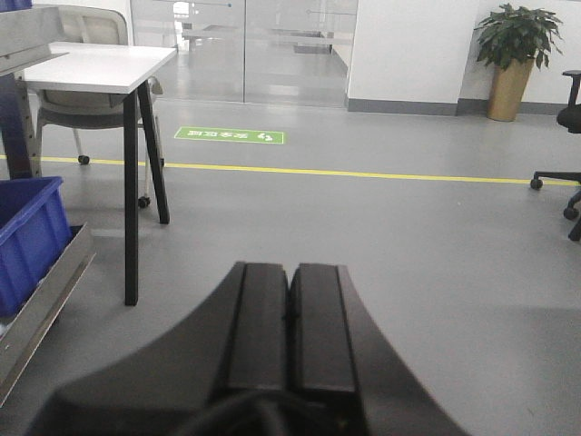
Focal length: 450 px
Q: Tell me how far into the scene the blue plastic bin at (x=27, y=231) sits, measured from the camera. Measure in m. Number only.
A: 0.96
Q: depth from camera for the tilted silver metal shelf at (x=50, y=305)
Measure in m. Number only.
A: 0.98
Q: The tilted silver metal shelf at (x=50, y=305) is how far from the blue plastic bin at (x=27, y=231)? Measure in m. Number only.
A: 0.17
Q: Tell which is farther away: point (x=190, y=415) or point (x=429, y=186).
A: point (x=429, y=186)
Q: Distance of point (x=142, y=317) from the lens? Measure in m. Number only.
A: 1.43
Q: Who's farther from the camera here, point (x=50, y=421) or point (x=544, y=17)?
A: point (x=544, y=17)
